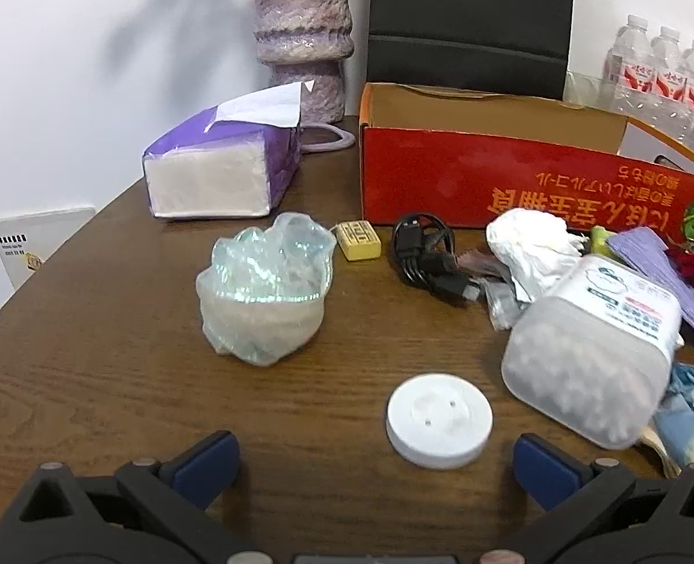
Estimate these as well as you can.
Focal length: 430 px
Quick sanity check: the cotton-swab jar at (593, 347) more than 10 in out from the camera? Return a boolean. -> False
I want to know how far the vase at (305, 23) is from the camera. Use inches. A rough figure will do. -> Approx. 19 in.
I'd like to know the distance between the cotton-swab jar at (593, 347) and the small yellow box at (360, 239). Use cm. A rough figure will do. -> Approx. 16 cm.
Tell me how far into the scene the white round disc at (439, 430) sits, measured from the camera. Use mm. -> Approx. 151 mm.
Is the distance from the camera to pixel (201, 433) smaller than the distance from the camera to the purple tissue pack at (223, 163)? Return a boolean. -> True
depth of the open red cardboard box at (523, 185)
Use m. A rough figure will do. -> Approx. 0.28 m.
